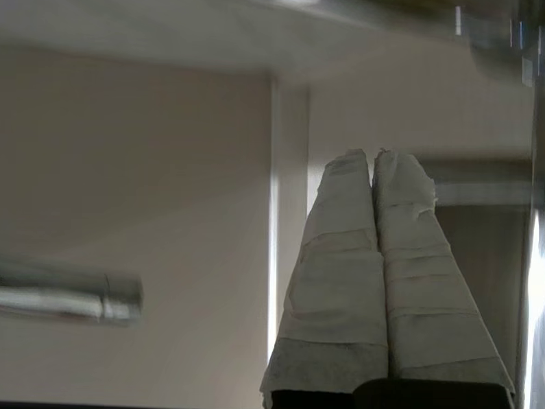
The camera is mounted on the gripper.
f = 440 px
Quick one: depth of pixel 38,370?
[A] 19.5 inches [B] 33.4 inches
A
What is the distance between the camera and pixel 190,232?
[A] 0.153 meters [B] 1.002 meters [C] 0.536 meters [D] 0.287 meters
C
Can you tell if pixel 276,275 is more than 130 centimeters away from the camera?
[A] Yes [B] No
B
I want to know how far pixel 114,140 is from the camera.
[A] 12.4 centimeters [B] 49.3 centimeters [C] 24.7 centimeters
B
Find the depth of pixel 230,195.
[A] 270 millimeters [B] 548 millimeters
B
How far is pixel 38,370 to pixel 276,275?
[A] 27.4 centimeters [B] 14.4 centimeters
A
